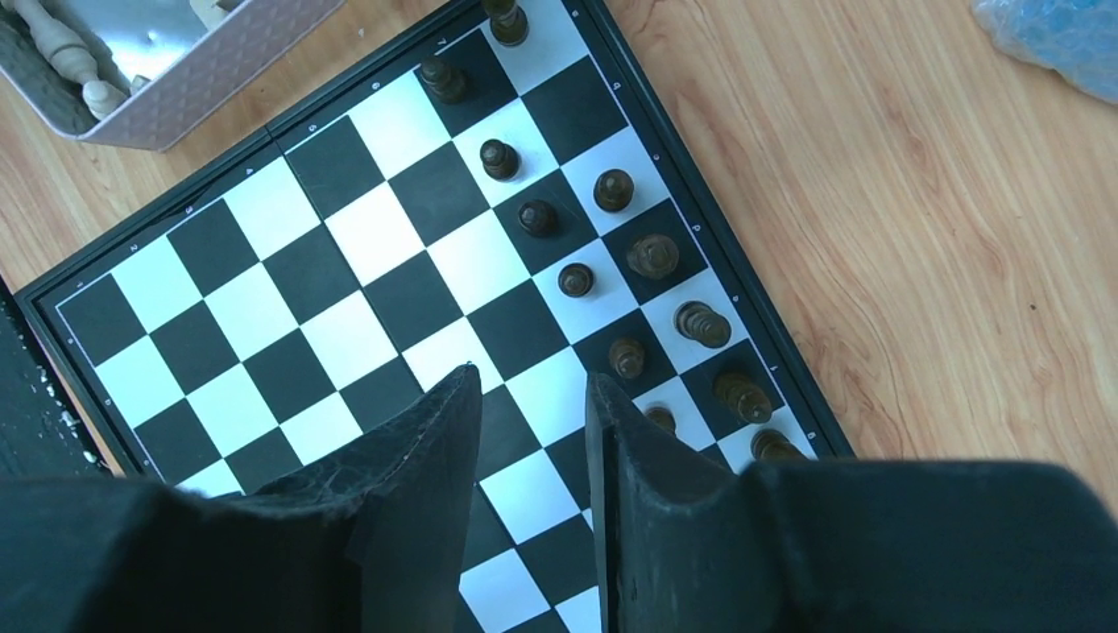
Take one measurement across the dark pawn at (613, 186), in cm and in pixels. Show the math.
Actual span: about 1.8 cm
Edge pixels: (613, 169), (613, 211)
Span in pixels = 211 - 169 = 42 px
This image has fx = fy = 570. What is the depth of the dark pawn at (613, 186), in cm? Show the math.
Distance from the camera = focal length * actual span / span in pixels = 570 * 1.8 / 42 = 24.4 cm
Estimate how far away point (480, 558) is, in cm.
27.2
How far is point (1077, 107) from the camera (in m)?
0.249
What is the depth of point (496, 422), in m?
0.264
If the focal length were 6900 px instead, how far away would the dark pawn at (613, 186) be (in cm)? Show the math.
Distance from the camera = focal length * actual span / span in pixels = 6900 * 1.8 / 42 = 295.7 cm
